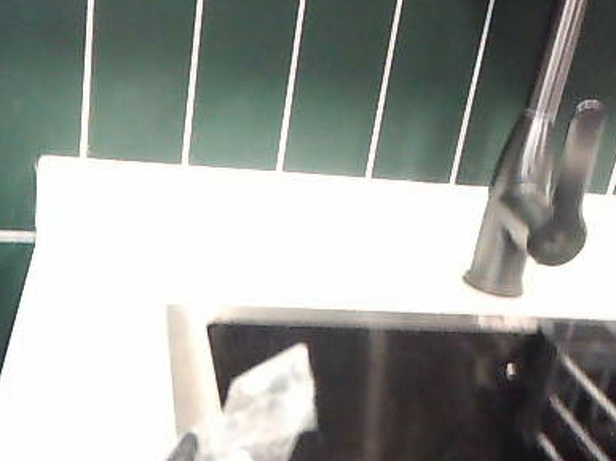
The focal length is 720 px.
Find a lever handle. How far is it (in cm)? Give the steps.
Location: (556, 241)
Edge pixels: (548, 263), (603, 110)
Size in the image = √((603 - 548)² + (263 - 110)²) = 163 px
Real size ≈ 10.7 cm
Depth = focal length · real size / size in the image = 720 · 10.7 / 163 = 47.3 cm
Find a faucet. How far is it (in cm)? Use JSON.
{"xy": [538, 187], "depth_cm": 52.5}
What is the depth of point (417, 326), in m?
0.49
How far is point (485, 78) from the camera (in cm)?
59.2
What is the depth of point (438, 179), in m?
0.61
